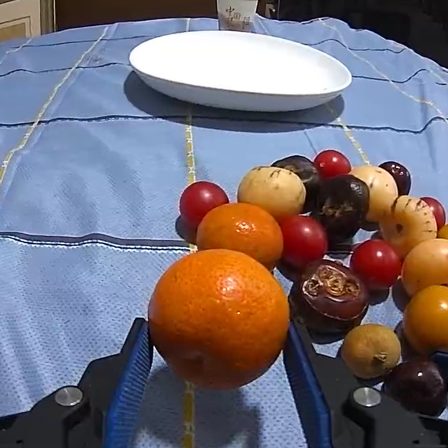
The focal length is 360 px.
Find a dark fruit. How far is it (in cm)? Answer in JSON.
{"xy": [415, 386], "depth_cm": 13.2}
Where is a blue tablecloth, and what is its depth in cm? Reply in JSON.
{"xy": [16, 297], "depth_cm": 17.8}
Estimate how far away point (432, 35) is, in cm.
127.0
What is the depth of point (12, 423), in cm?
6.9
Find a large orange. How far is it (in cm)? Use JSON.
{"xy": [220, 318], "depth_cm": 9.8}
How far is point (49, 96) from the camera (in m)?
0.363
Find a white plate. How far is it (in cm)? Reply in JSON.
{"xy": [238, 71], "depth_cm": 41.9}
